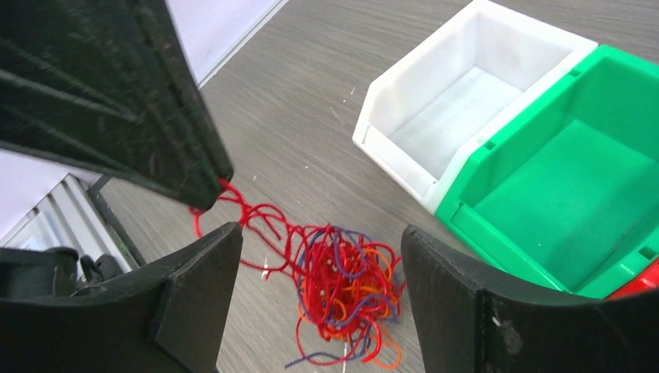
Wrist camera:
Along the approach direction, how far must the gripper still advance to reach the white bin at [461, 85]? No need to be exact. ~10 inches
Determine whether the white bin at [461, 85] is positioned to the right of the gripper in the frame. yes
